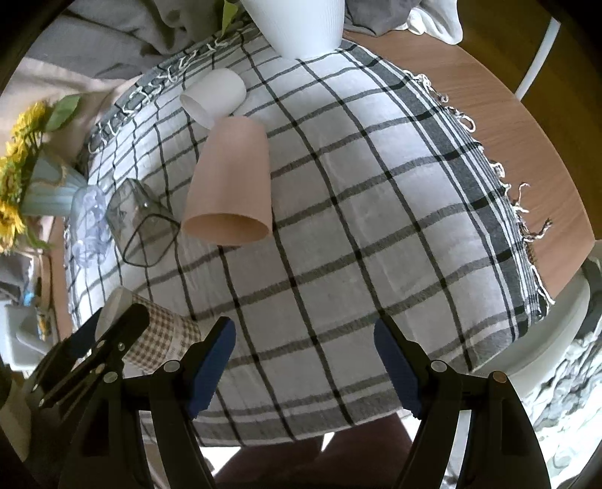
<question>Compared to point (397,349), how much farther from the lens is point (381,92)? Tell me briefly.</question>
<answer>Close to 12.5 cm.</answer>
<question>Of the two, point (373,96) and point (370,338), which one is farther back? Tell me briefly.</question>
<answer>Farther: point (373,96)</answer>
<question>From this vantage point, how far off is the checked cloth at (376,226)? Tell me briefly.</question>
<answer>19.0 cm or so.</answer>
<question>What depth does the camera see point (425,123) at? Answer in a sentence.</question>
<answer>Point (425,123) sits about 19.2 cm away.</answer>
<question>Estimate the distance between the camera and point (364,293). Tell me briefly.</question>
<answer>Around 18.4 cm.</answer>
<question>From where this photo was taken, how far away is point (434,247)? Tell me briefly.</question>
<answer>17.6 cm from the camera.</answer>
